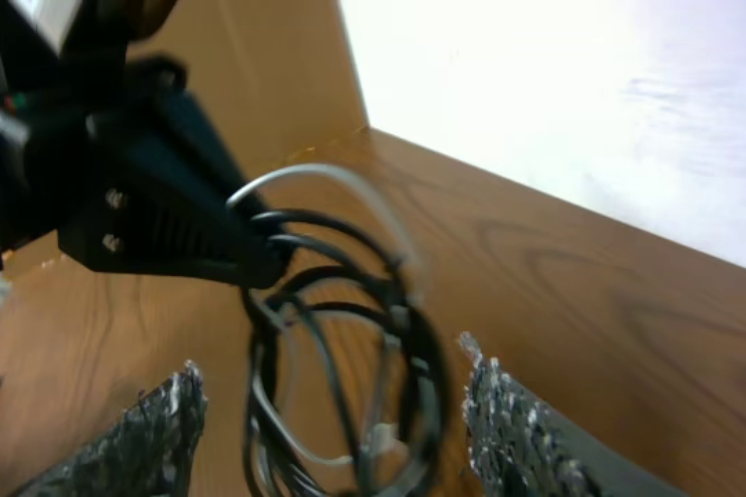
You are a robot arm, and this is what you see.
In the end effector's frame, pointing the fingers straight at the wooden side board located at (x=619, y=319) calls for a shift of 25.2 cm right and 14.3 cm down.
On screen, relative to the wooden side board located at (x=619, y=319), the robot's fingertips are lower.
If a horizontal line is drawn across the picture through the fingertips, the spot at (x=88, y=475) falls below it.
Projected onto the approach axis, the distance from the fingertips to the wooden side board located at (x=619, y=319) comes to 24.9 cm.
